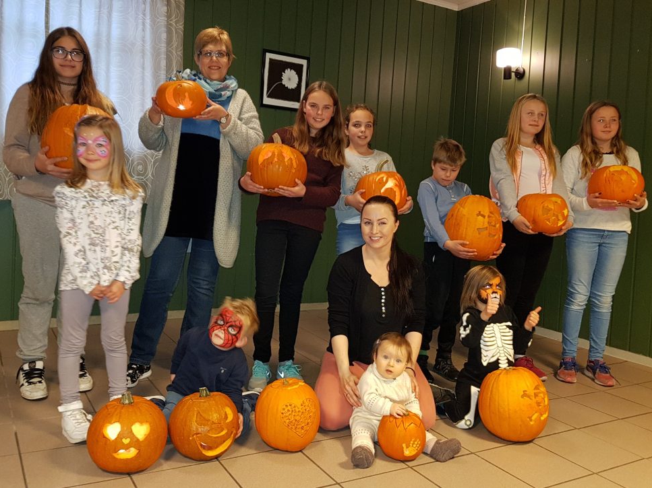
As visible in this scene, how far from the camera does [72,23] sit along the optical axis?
389 centimetres

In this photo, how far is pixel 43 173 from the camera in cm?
255

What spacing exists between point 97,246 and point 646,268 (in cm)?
345

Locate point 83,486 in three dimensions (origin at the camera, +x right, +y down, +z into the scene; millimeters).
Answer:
(-790, 793, 1921)

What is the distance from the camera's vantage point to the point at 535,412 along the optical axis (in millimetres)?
2398

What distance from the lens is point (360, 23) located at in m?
5.16

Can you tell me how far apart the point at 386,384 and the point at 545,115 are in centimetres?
191

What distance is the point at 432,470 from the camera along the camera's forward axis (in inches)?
85.5

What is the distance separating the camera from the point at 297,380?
235 cm

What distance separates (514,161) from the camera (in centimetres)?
331

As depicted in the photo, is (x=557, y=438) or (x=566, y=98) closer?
(x=557, y=438)

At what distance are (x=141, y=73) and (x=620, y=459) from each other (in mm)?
3670

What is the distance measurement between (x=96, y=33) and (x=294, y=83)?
5.16 feet

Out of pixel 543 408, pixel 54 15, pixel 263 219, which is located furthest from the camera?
pixel 54 15

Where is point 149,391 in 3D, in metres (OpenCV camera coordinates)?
(-0.85, 0.71, 2.85)

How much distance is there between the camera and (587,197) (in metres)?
3.35

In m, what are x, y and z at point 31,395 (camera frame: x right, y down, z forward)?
(-1.33, 0.69, 2.66)

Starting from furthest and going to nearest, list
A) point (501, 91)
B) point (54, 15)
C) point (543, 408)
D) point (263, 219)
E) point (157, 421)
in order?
point (501, 91), point (54, 15), point (263, 219), point (543, 408), point (157, 421)

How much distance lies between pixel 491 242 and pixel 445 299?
0.47 metres

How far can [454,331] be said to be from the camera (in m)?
3.48

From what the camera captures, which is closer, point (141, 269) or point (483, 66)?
point (141, 269)

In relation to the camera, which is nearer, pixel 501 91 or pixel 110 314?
pixel 110 314

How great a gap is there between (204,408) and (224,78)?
1.59 m
